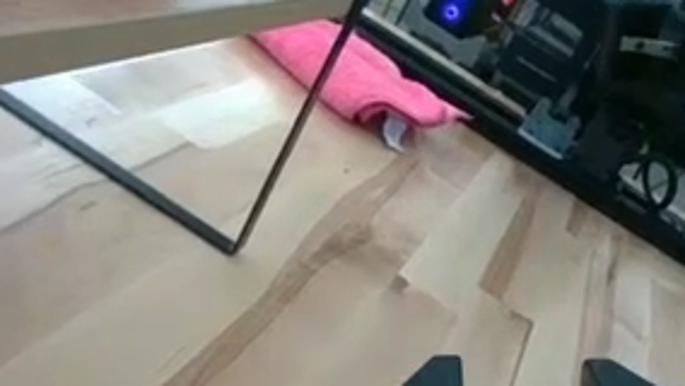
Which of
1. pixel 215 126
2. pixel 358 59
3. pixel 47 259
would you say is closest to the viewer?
pixel 47 259

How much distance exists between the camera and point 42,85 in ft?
1.575

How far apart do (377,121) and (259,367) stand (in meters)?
0.345

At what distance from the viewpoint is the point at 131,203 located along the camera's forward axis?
42.2 centimetres

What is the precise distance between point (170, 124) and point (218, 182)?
59 mm

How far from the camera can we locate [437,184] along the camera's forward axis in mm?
619

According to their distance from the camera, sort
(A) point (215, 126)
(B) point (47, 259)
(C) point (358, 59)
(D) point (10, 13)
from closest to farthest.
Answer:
(D) point (10, 13) → (B) point (47, 259) → (A) point (215, 126) → (C) point (358, 59)

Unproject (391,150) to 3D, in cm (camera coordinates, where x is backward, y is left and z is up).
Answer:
(-63.5, -4.2, 3.3)

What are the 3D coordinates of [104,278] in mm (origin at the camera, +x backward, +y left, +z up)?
(-370, 106, -40)

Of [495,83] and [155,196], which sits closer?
[155,196]

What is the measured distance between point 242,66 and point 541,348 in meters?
0.322

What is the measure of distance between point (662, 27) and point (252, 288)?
37.6 centimetres

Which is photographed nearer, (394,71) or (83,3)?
(83,3)

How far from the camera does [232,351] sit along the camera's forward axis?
364 mm

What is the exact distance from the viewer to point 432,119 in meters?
0.685

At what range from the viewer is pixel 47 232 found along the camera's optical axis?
0.378 meters

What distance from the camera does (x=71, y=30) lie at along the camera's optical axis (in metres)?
0.191

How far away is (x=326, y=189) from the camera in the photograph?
53.1 centimetres

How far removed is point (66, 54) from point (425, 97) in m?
0.540

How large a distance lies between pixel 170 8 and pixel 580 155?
595mm

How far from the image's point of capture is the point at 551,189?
2.402ft

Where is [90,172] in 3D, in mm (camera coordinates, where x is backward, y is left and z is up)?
(-430, 129, 10)

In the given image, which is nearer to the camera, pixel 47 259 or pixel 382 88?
pixel 47 259
